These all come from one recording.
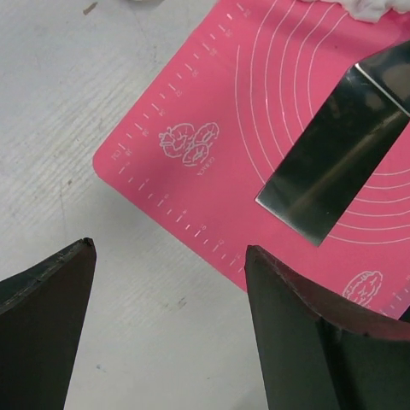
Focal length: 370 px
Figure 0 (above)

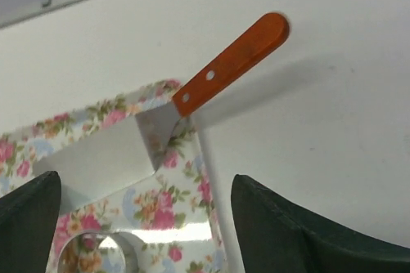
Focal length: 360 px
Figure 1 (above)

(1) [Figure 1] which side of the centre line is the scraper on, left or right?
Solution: left
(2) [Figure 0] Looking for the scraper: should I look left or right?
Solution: right
